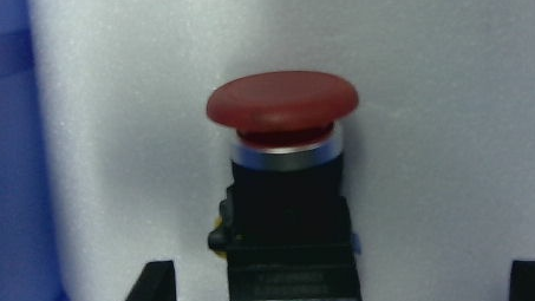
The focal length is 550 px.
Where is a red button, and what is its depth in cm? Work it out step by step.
Position in the image: (263, 105)
Edge pixels: (207, 108), (354, 108)
Span in pixels = 354 - 207 = 147 px
True span ≈ 3.6 cm
Distance = focal length × true span / span in pixels = 550 × 3.6 / 147 = 13.5 cm
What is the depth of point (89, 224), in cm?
16.7
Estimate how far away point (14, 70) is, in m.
0.15
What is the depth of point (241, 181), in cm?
13.6
